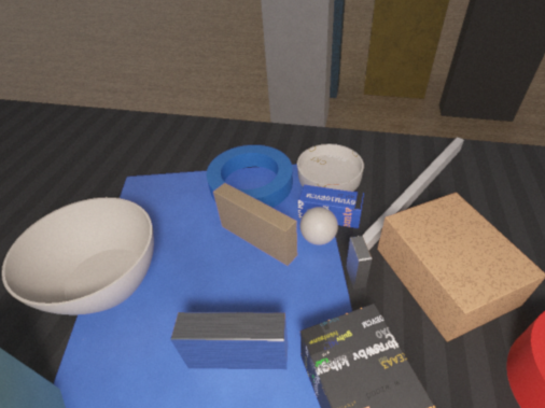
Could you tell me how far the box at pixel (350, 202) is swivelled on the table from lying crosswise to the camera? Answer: roughly 16 deg
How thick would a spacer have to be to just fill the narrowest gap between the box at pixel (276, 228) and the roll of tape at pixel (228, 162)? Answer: roughly 11 mm
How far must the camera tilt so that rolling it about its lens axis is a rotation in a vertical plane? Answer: roughly 44 deg
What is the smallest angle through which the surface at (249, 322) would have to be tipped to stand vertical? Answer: roughly 90 deg
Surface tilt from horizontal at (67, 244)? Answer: roughly 62 deg
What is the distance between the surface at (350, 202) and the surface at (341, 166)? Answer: roughly 104 mm
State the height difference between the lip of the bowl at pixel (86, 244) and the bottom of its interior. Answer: roughly 56 mm
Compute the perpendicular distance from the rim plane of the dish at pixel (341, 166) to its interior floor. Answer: roughly 17 mm
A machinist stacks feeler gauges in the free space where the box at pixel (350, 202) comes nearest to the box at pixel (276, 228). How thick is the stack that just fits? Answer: roughly 47 mm
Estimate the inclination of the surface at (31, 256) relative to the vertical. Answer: roughly 19 deg
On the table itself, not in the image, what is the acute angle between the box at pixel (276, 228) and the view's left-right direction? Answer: roughly 39 deg
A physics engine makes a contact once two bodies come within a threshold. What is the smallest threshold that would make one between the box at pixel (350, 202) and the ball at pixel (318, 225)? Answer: roughly 4 mm
